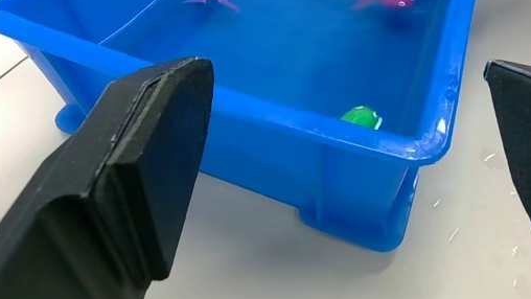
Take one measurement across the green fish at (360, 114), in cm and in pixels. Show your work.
Physical size ≈ 1.8 cm
Opposite edges: (348, 111), (382, 122)
Apparent size = √((382 − 348)² + (122 − 111)²) = 36 px
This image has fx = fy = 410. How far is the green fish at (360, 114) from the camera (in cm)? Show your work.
Distance from the camera = focal length × physical size / apparent size = 410 × 1.8 / 36 = 20.5 cm
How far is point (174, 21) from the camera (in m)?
0.250
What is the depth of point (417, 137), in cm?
12.7
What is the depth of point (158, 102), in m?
0.068
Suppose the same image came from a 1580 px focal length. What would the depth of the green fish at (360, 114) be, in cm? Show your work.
Distance from the camera = focal length × physical size / apparent size = 1580 × 1.8 / 36 = 79.0 cm
